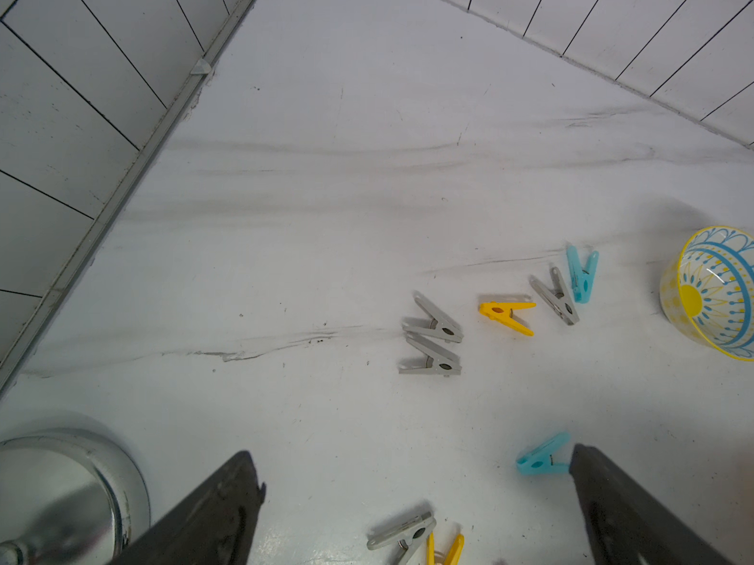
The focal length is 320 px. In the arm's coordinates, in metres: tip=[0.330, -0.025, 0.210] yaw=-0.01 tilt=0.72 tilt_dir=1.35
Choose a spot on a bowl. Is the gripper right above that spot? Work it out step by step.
Bowl: at (725, 294)
Going straight down, the gripper lands at: (365, 395)
Offset right in the picture ~ 0.375 m
Offset up in the picture ~ 0.089 m
Picture right, in the arm's axes = (cos(yaw), sin(yaw)) = (cos(-0.01), sin(-0.01)) = (1.000, -0.010)
Picture up, in the arm's axes = (-sin(yaw), cos(yaw)) = (0.010, 1.000)
Move = offset right * picture right + offset up * picture up = 0.375 * (1.000, -0.010) + 0.089 * (0.010, 1.000) = (0.376, 0.085) m
Target = tip + move = (0.330, -0.025) + (0.376, 0.085) = (0.706, 0.060) m
Distance to move = sqrt(0.376**2 + 0.085**2) = 0.385 m
Lined up (within 0.02 m)? 0.385 >= 0.02, so no
